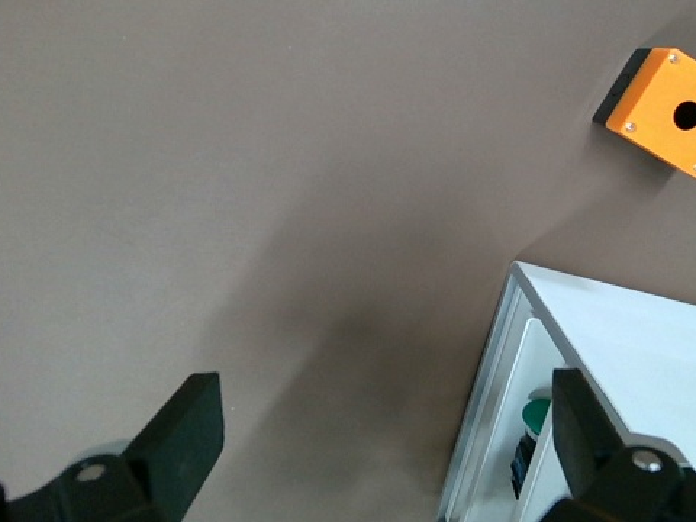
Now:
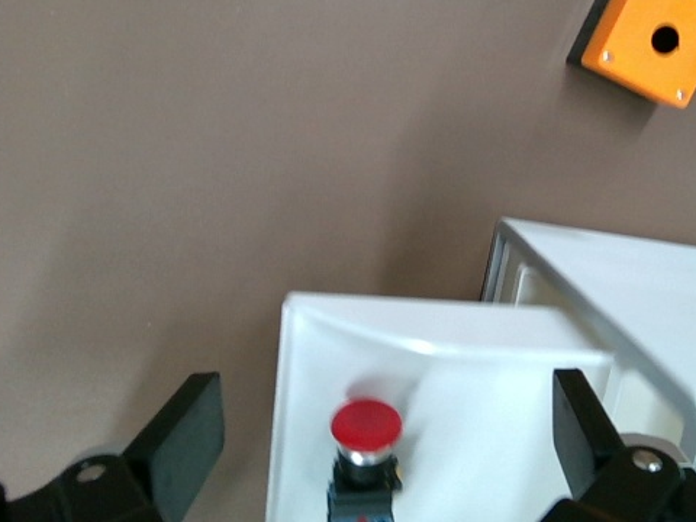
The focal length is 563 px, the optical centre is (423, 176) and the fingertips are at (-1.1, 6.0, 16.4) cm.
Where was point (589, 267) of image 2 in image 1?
[590, 324]
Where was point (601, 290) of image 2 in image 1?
[596, 353]
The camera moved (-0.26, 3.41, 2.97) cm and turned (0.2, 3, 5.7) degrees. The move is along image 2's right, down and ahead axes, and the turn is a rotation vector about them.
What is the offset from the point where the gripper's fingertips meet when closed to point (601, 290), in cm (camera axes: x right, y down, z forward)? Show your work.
Match in image 1: (596, 353)
Lens distortion: small
Corrected for the turn = (596, 353) rotated by (-0.2, -3, -5.7) degrees = (581, 336)
Shift in y = 336 − 290 = 46 px
Pixels from centre = 336 − 176 = 160 px
Depth = (focal length × move down − pixels from centre × move ahead) ÷ shift = (563 × 3.41 − 160 × 2.97) ÷ 46 = (1919.83 − 475.2) ÷ 46 = 1444.63 ÷ 46 = 31.4 cm
Right of the camera = (x − centre x) × depth ÷ focal length = (601 − 423) × 31.4 ÷ 563 = 9.9 cm
Down from the camera = (y − centre y) × depth ÷ focal length = (290 − 176) × 31.4 ÷ 563 = 6.4 cm
Offset = (right, down, depth) − fingertips = (9.9, 6.4, 31.4) − (-1.1, 6.0, 16.4) = (11.0, 0.4, 15.0) cm
Between the fingers? no
